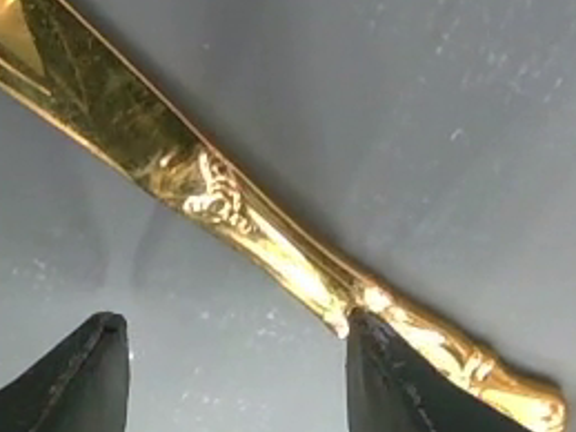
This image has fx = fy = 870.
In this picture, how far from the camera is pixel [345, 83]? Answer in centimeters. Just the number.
13.4
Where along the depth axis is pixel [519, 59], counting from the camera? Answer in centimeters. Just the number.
13.4
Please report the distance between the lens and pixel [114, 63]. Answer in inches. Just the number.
5.1
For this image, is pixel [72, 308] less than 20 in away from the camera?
Yes.
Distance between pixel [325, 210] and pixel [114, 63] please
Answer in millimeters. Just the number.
44
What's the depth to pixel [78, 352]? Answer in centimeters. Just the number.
11.8
